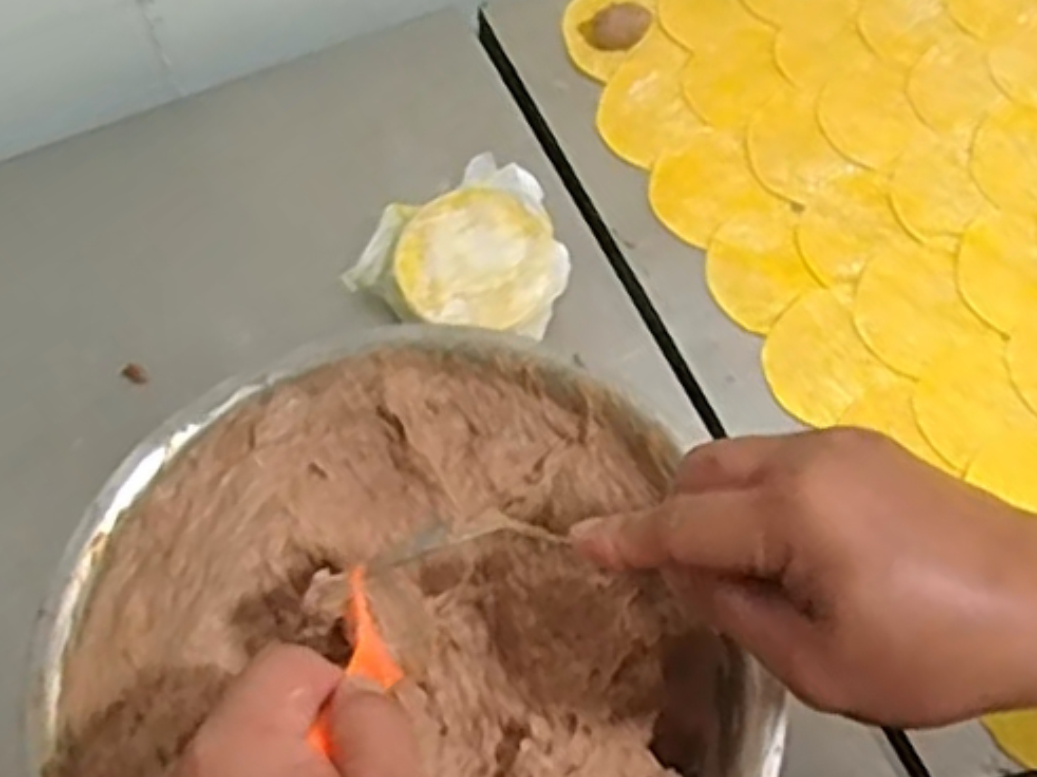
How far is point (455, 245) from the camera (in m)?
0.63
